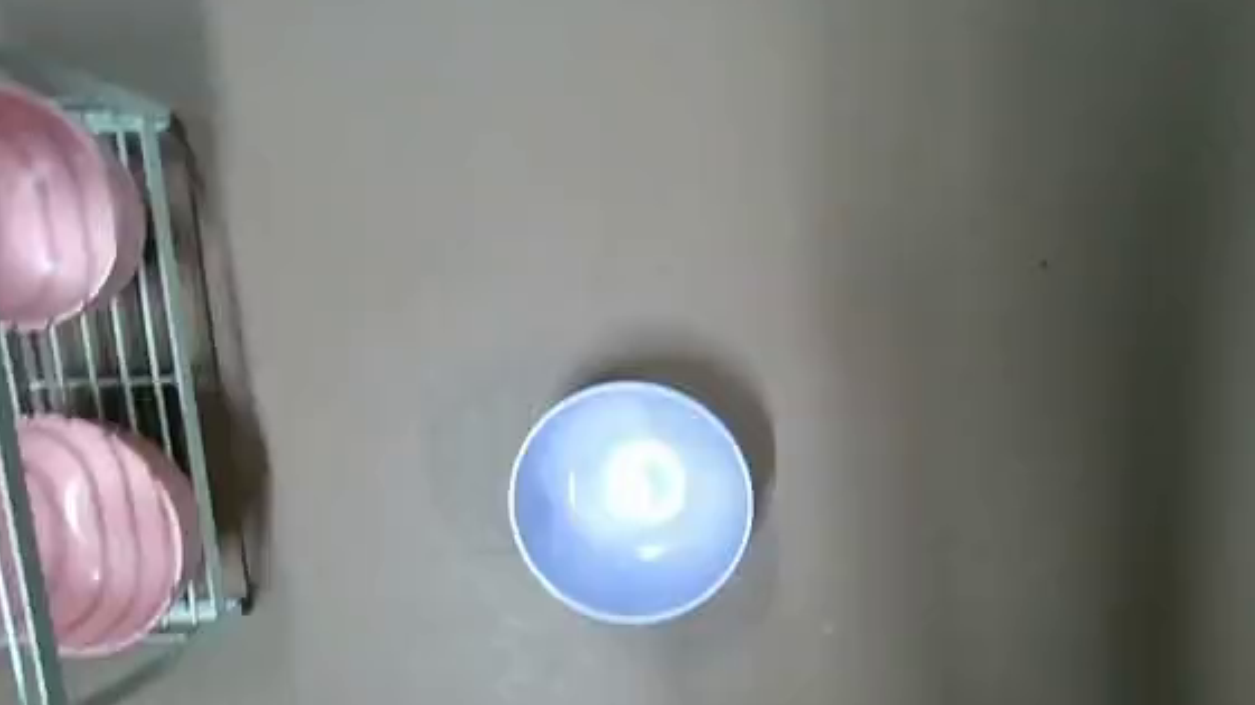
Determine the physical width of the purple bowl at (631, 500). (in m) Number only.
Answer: 0.139
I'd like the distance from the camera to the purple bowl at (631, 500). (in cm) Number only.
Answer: 52.3
